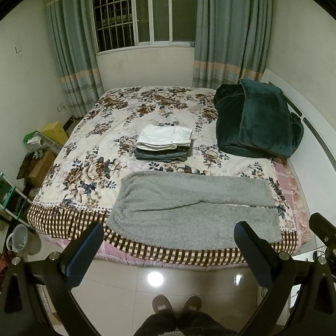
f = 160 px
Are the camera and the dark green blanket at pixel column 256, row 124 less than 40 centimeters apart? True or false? False
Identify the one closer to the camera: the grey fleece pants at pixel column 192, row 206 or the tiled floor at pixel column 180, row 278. The grey fleece pants
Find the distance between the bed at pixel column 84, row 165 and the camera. 97.2 centimeters
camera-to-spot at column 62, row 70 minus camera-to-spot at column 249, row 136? 69.7 centimeters
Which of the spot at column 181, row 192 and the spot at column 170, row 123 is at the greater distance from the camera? The spot at column 170, row 123
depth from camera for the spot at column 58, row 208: 76.1 centimeters
